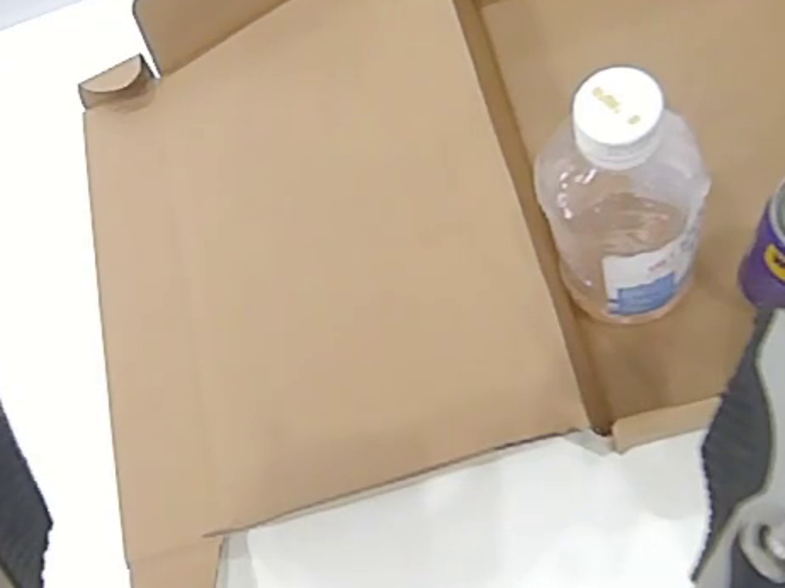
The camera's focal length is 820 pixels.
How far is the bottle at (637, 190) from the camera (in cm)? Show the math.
Real size ≈ 6.4 cm
Opposite edges: (547, 219), (707, 168)
Size in the image = sqrt((707 - 547)^2 + (219 - 168)^2) = 168 px
Distance = focal length * real size / size in the image = 820 * 6.4 / 168 = 31.2 cm
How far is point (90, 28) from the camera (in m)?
0.60
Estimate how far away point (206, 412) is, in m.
0.46
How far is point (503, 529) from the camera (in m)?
0.42
